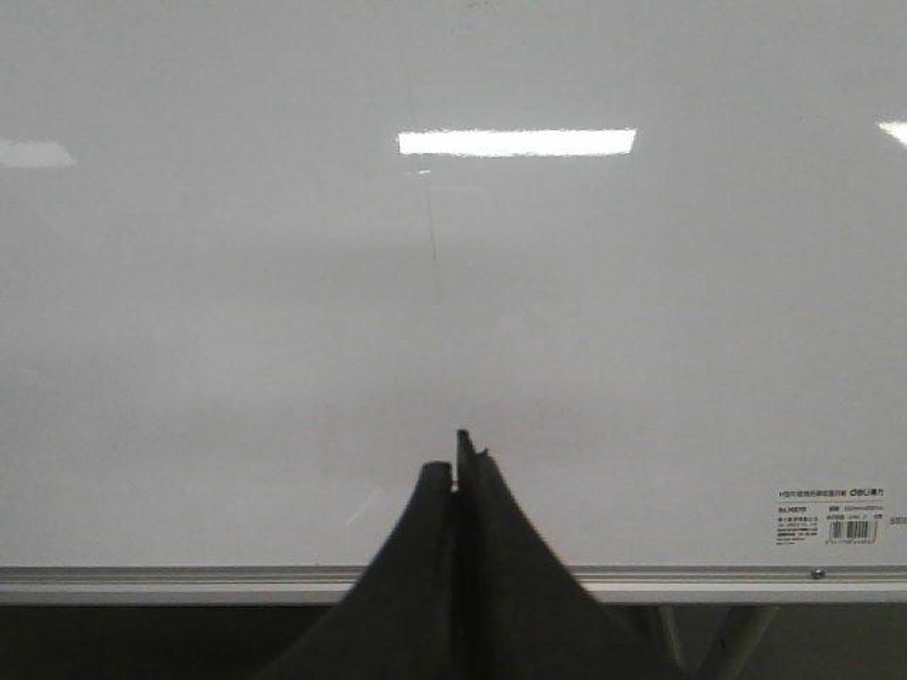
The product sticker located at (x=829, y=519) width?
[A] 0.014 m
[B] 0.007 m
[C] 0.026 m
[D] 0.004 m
C
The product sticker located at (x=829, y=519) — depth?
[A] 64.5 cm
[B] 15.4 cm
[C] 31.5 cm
C
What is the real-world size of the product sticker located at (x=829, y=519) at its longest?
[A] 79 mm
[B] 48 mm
B
